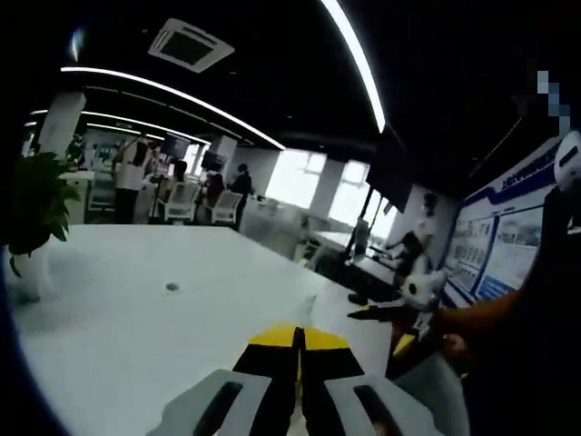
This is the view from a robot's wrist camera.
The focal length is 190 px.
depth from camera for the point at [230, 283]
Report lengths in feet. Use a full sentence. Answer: Looking through the camera, the point at [230, 283] is about 2.0 ft away.
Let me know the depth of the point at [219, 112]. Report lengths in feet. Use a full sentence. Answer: The point at [219, 112] lies at roughly 10.5 ft from the camera.
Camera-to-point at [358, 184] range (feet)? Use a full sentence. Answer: Looking through the camera, the point at [358, 184] is about 15.5 ft away.
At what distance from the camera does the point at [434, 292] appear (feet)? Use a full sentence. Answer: The camera sees the point at [434, 292] at a depth of 1.0 ft.
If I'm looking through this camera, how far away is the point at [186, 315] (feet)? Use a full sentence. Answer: Along the camera's viewing axis, the point at [186, 315] is 1.2 ft out.
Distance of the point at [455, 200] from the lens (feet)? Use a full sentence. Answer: Relative to the camera, the point at [455, 200] sits at a depth of 11.3 ft.
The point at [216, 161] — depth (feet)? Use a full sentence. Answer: The depth at the point at [216, 161] is 10.8 ft.
